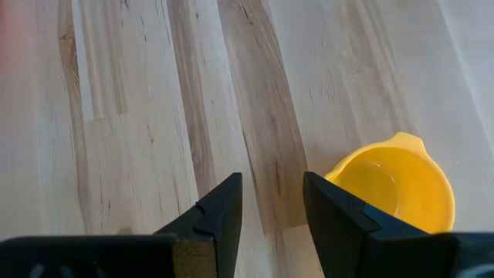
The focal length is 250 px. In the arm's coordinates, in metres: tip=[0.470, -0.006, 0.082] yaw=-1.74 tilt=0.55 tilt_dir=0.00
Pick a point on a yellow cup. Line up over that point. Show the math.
Yellow cup: at (394, 189)
Going straight down, the gripper lands at: (277, 183)
Error right in the picture ≈ 0.087 m
Error up in the picture ≈ -0.004 m
Picture right, in the arm's axes = (cos(yaw), sin(yaw)) = (cos(-1.74), sin(-1.74)) = (-0.168, -0.986)
Picture up, in the arm's axes = (-sin(yaw), cos(yaw)) = (0.986, -0.168)
Move = error right × picture right + error up × picture up = 0.087 × (-0.168, -0.986) + (-0.004) × (0.986, -0.168) = (-0.019, -0.085) m
New position = tip + move = (0.470, -0.006) + (-0.019, -0.085) = (0.451, -0.091) m
Distance to move = √((-0.019)² + (-0.085)²) = 0.087 m
Lined up to begin with (within 0.02 m)? 0.087 ≥ 0.02, so no
